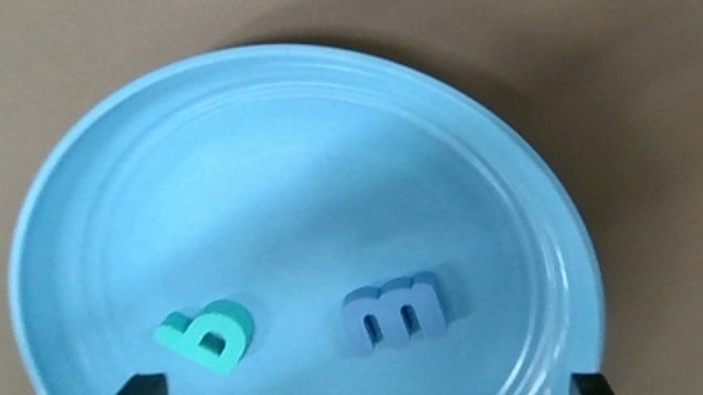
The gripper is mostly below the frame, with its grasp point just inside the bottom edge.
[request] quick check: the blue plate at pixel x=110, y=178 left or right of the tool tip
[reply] Left.
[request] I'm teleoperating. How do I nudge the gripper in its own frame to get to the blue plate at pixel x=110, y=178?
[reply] Left 0.092 m; up 0.040 m; forward 0.068 m.
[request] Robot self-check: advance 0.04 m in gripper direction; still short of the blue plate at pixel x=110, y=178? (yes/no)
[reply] Yes.
